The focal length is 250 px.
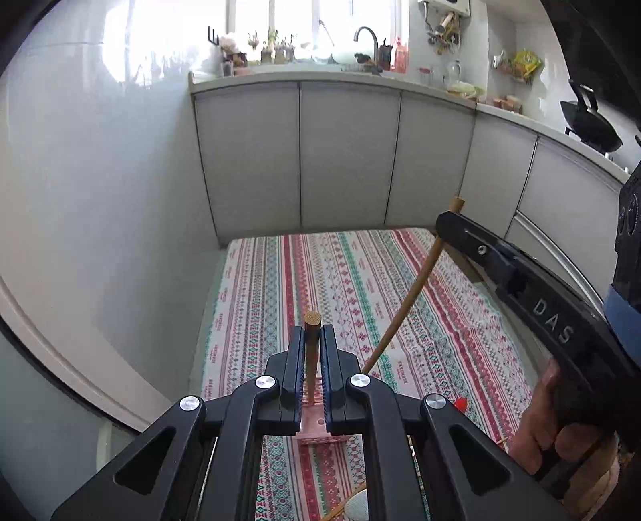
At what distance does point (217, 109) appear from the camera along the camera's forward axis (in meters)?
0.725

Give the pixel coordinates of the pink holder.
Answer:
[316, 429]

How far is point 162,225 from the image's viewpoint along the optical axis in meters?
0.572

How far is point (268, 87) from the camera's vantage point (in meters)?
0.701

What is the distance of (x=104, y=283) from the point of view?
32.7 cm

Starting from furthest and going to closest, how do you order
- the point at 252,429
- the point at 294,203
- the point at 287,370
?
the point at 294,203
the point at 287,370
the point at 252,429

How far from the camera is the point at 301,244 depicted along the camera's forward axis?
2.087ft

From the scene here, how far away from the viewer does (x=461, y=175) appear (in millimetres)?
1005

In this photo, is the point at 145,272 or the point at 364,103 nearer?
the point at 145,272

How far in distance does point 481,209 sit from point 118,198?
51.49 inches

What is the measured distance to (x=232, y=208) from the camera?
1017 millimetres

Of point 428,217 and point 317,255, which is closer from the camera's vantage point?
point 317,255

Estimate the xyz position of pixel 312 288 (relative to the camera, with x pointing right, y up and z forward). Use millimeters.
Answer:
(-2, -37, 521)

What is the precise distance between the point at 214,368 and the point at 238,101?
868mm

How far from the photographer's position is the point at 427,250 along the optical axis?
625mm

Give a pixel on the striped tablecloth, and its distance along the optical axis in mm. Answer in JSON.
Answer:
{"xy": [360, 280], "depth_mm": 541}

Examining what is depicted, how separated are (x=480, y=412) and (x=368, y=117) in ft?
3.263

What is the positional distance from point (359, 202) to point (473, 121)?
0.720m

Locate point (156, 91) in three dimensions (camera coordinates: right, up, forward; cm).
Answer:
(-42.0, 48.4, 42.6)

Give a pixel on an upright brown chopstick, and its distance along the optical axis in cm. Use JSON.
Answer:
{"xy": [311, 353], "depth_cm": 12.7}
